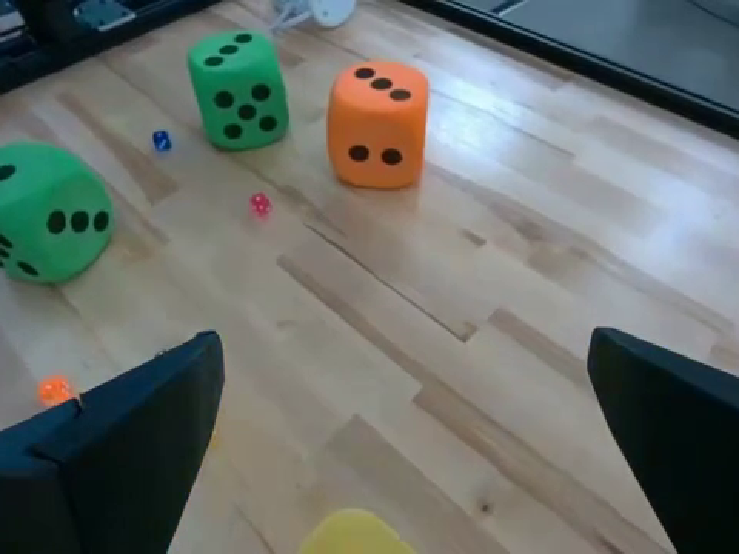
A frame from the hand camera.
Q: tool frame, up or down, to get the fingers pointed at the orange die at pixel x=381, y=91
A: The gripper should go up.
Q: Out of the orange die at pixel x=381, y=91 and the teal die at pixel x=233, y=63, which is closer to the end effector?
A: Looks like the orange die.
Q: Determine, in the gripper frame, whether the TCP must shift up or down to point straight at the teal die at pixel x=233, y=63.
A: Go up.
